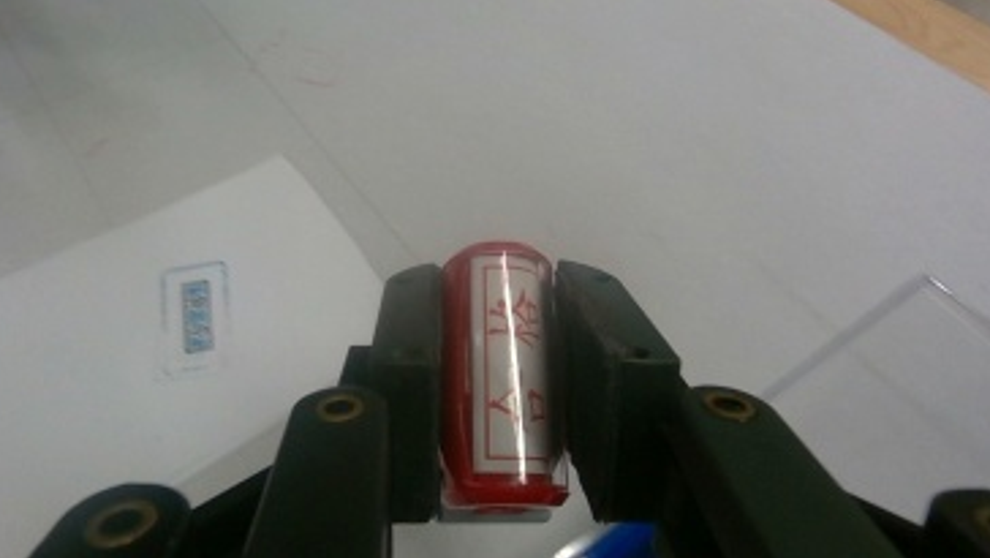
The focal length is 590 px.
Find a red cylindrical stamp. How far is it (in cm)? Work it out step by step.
Location: (499, 387)
Edge pixels: (505, 243), (505, 513)
Apparent span = 513 - 243 = 270 px
True span ≈ 4.0 cm
Distance from the camera = focal length × true span / apparent span = 590 × 4.0 / 270 = 8.7 cm
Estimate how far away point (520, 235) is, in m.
0.244
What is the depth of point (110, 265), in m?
0.228
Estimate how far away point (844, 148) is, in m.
0.279
